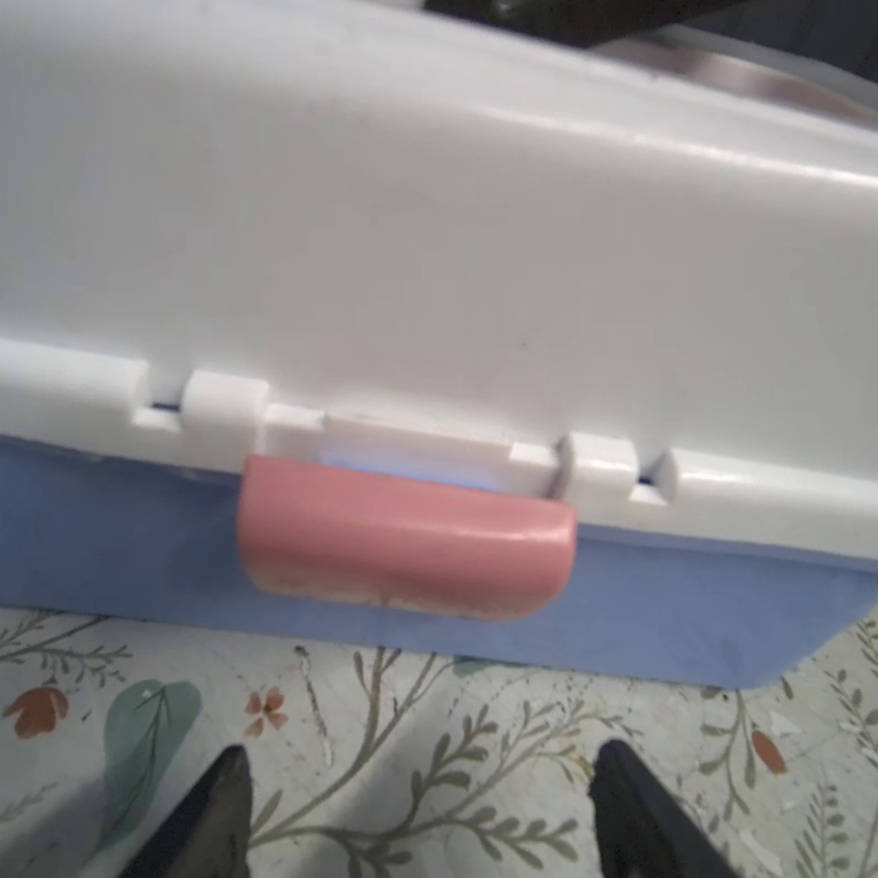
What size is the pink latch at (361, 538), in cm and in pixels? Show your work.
Physical span: about 5.0 cm
Edge pixels: (237, 519), (570, 571)
Span in pixels = sqrt((570 - 237)^2 + (571 - 519)^2) = 337 px
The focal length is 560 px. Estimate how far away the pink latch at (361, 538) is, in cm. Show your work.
Depth = focal length * physical span / span in pixels = 560 * 5.0 / 337 = 8.3 cm
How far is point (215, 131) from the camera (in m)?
0.064
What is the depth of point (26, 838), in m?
0.109
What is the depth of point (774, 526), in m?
0.095
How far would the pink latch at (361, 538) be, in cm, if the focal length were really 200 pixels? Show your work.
Depth = focal length * physical span / span in pixels = 200 * 5.0 / 337 = 3.0 cm
